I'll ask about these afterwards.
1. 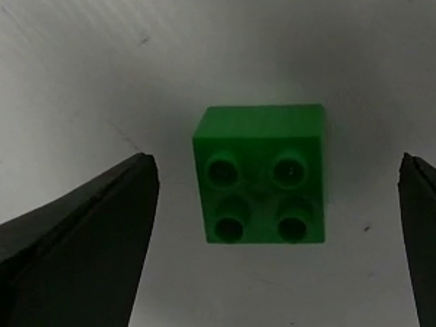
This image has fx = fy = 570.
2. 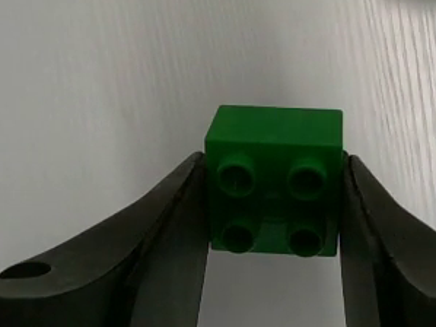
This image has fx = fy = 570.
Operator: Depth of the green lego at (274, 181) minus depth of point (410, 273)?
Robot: About 6.1 cm.
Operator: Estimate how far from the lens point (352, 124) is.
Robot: About 28.5 cm.
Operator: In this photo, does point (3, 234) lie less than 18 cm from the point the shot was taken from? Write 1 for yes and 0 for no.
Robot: 0
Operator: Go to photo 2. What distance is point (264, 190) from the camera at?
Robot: About 13.6 cm.
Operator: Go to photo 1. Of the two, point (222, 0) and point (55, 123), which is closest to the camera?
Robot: Point (222, 0).
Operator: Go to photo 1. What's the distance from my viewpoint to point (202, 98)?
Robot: About 15.7 cm.
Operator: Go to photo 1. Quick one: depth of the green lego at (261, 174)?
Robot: About 14.3 cm.
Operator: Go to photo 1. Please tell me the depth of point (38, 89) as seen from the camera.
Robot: About 16.5 cm.
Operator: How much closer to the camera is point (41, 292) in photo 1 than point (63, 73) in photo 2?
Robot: 22.4 cm.
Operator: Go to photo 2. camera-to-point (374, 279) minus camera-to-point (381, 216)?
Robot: About -2.0 cm.
